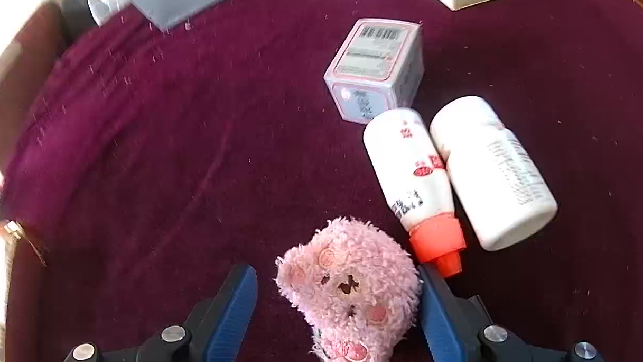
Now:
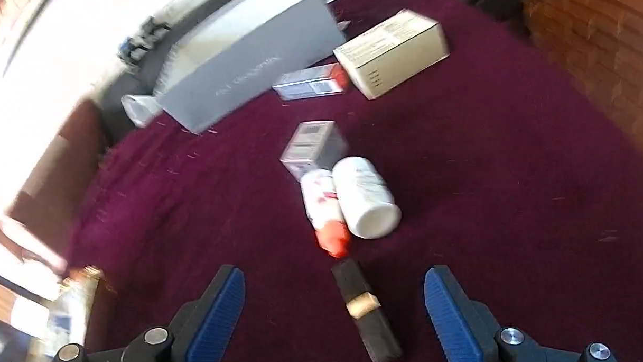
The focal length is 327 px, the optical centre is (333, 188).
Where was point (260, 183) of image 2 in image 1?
[264, 109]
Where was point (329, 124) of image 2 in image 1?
[413, 29]
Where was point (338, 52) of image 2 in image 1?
out of view
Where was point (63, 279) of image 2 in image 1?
out of view
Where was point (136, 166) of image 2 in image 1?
[85, 73]
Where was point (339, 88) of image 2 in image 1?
out of view
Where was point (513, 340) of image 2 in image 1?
on the gripper
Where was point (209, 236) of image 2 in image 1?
[175, 190]
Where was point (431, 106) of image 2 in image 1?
[549, 45]
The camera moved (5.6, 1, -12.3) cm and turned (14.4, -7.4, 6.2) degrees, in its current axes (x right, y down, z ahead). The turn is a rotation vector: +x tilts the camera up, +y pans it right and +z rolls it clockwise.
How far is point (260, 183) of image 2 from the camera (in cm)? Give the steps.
In image 1: (264, 109)
Lens distortion: small
With the camera's turn undone = (264, 109) rotated by (-14.4, 7.4, -6.2) degrees = (305, 199)
Parallax in x = 305 - 260 = 45 px
Pixels from centre = 305 - 333 = -28 px
Depth = (focal length · move right - pixels from centre · move ahead) / parallax = (327 · 5.6 - (-28) · (-12.3)) / 45 = (1831.2 - 344.4) / 45 = 1486.8 / 45 = 33.0 cm
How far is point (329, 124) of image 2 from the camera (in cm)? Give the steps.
In image 1: (413, 29)
Lens distortion: too large to triangulate
Depth ≈ 27.7 cm
